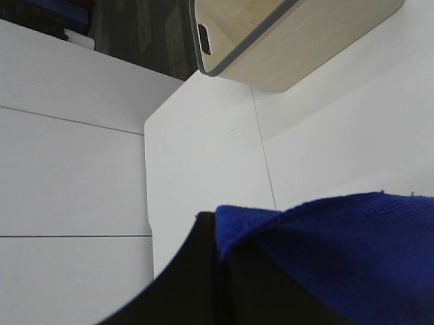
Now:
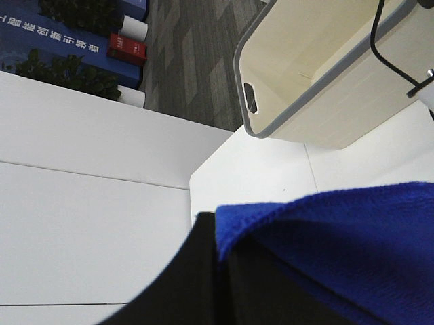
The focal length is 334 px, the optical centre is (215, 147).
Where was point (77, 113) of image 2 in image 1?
[24, 51]
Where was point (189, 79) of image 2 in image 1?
[143, 27]
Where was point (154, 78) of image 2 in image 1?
[105, 24]
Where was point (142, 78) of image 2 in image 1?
[91, 23]
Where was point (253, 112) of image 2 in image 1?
[206, 53]
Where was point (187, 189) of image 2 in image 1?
[141, 134]
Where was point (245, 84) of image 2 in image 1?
[200, 25]
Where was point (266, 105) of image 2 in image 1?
[218, 47]
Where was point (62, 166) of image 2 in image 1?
[11, 105]
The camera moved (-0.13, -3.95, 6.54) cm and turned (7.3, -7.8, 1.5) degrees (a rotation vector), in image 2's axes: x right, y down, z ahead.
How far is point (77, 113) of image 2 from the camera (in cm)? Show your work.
In image 1: (24, 51)
Lens distortion: small
Without the rotation = (24, 51) rotated by (-7.3, 7.8, -1.5) degrees = (83, 104)
Shift in y = 104 - 113 = -9 px, too small to triangulate
Estimated depth ≈ 127.9 cm
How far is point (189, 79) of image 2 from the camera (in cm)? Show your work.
In image 1: (143, 27)
Lens distortion: small
Without the rotation = (143, 27) rotated by (-7.3, 7.8, -1.5) degrees = (189, 76)
Shift in y = 76 - 79 = -3 px, too small to triangulate
Estimated depth ≈ 359.4 cm
